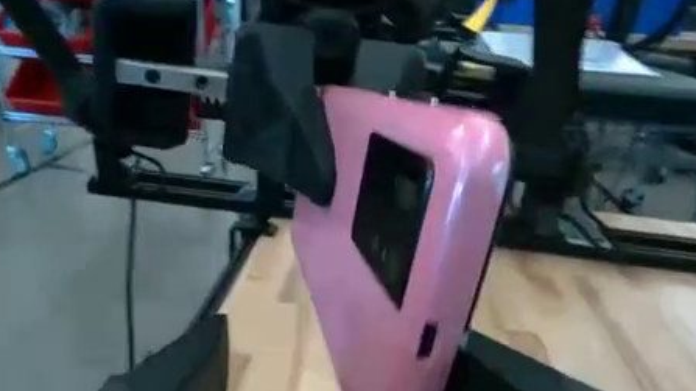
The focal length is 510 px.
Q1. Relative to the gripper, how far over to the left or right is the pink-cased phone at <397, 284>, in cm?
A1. right: 1.0

